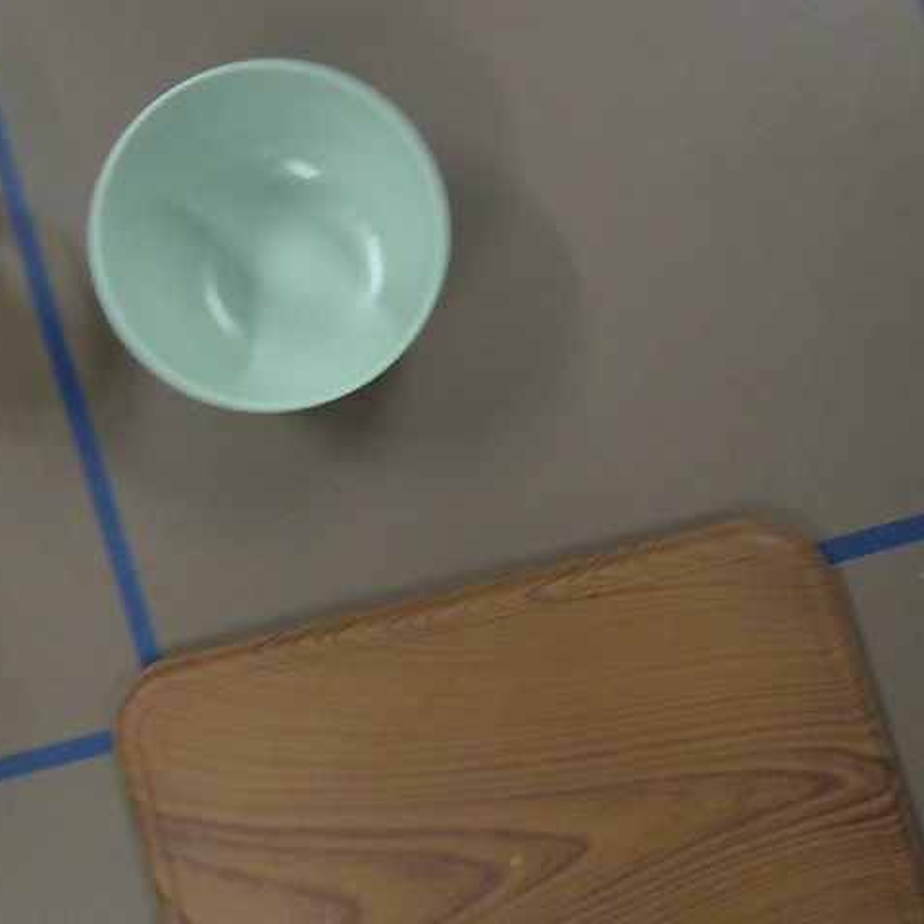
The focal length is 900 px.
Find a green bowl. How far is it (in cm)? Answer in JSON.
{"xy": [268, 245], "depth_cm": 38.2}
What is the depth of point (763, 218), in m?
0.37
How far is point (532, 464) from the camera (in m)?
0.37
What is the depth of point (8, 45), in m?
0.41
